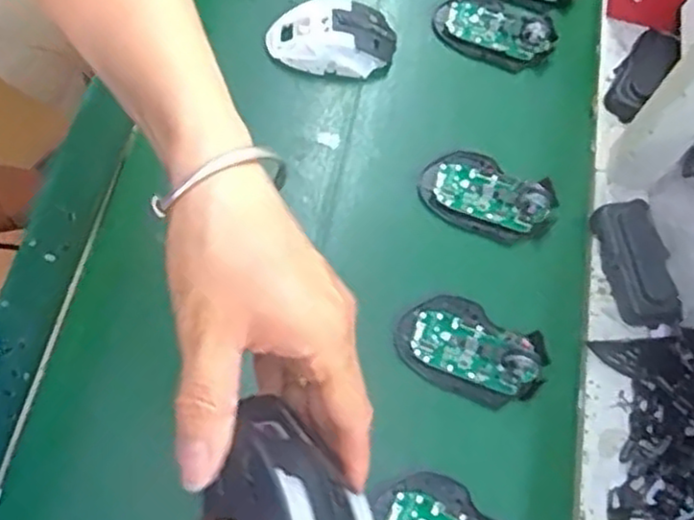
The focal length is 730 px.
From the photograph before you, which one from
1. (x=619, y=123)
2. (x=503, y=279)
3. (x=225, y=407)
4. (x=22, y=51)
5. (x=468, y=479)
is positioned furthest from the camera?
(x=22, y=51)

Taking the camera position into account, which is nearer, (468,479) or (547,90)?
(468,479)

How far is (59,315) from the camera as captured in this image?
0.56 meters

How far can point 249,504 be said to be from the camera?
24.0cm

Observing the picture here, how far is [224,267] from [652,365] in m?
0.43

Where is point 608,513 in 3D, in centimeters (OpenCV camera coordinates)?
(19.0, 18.5, 53.4)

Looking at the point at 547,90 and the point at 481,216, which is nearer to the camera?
the point at 481,216

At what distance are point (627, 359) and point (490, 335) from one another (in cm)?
11.1

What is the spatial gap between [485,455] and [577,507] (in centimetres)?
7.4

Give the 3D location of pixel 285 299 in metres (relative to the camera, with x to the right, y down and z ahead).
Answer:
(-0.021, 0.014, 0.252)

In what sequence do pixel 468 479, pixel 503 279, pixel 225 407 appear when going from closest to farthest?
pixel 225 407, pixel 468 479, pixel 503 279

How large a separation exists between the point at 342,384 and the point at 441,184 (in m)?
0.39

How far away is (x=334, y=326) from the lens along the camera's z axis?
0.26 meters

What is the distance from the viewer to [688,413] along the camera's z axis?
0.56 m

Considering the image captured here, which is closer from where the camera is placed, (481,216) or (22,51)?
(481,216)

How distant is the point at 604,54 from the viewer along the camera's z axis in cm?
71.9

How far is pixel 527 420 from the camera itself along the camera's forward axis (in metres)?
0.56

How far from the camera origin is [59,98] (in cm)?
155.6

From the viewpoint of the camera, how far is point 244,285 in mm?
253

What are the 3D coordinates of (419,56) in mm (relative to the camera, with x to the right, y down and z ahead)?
(70, -195, 695)

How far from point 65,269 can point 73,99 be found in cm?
111.6

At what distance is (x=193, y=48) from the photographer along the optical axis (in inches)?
11.47

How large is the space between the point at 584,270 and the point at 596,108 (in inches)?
6.85
